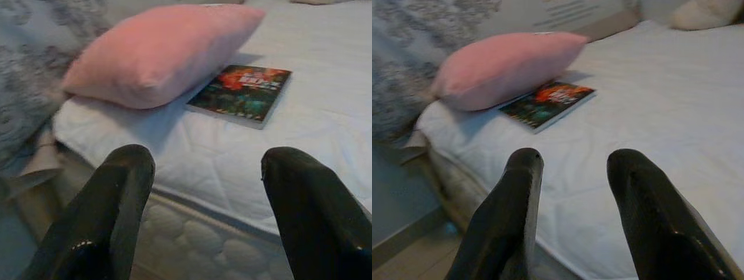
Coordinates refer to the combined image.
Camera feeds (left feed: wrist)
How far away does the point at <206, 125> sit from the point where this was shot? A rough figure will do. 48 cm
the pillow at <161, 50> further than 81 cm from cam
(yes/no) No
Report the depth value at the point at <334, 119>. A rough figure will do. 44 cm
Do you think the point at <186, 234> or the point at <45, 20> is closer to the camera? The point at <186, 234>
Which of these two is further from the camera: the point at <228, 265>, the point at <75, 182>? The point at <75, 182>
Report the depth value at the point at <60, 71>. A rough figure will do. 60 cm
